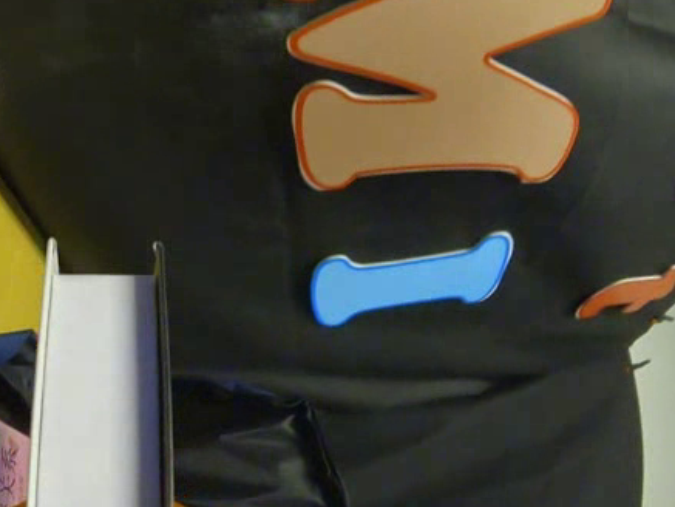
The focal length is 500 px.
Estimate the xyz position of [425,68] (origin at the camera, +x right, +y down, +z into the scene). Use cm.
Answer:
(8.2, -15.7, 36.1)

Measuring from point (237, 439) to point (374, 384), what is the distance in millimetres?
509

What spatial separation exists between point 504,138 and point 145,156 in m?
0.33

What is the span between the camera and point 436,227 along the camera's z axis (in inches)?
21.67

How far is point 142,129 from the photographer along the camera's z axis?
1.264 ft

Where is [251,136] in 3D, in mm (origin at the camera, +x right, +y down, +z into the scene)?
(-68, -113, 410)

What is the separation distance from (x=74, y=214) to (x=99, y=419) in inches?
17.02

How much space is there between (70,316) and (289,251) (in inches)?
17.19

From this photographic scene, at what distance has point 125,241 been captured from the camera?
509 millimetres

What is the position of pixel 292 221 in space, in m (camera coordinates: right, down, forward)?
(-0.046, -0.036, 0.511)

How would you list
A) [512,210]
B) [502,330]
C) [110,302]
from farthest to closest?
[502,330], [512,210], [110,302]

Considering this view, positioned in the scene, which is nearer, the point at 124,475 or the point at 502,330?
the point at 124,475

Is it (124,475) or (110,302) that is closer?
(124,475)

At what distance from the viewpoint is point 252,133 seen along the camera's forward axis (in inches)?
16.04

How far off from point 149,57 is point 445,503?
1.13 metres

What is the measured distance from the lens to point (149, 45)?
320 mm

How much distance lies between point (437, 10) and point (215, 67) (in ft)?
0.58

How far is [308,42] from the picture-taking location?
335 millimetres

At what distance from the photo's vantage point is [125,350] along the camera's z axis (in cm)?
11.5

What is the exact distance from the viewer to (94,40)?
1.010 feet

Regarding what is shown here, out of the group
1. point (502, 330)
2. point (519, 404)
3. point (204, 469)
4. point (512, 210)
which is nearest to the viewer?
point (204, 469)

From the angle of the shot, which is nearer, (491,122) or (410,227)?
(491,122)

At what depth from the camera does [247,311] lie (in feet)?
2.10
